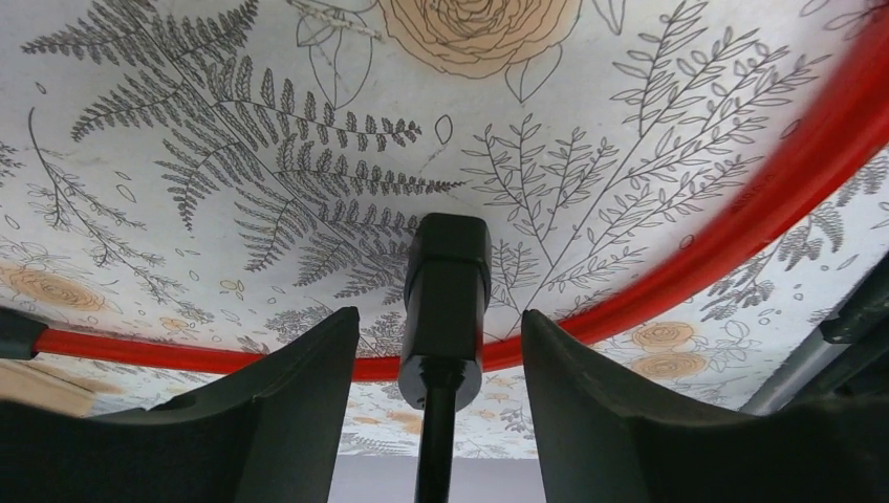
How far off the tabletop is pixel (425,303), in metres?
0.030 metres.
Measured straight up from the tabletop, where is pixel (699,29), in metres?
0.000 metres.
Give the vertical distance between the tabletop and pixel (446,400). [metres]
0.055 metres.
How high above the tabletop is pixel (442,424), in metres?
0.062 metres.
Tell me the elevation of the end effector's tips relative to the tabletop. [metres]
0.023 metres.
